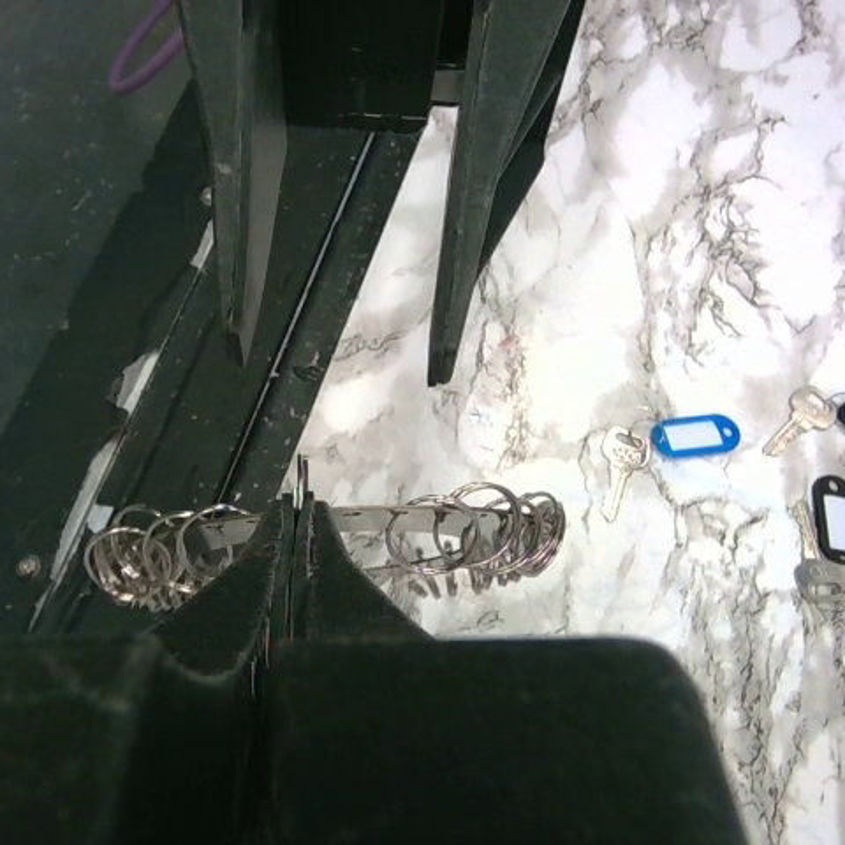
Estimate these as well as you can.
### Which half of a non-mirrored copy of this photo contains the blue-tagged key @ x=713, y=432, right or left?
1) left 2) right
2) right

### If this photo were rotated 180 degrees, which side would the blue-tagged key @ x=713, y=432 be on, left or right?
1) right 2) left
2) left

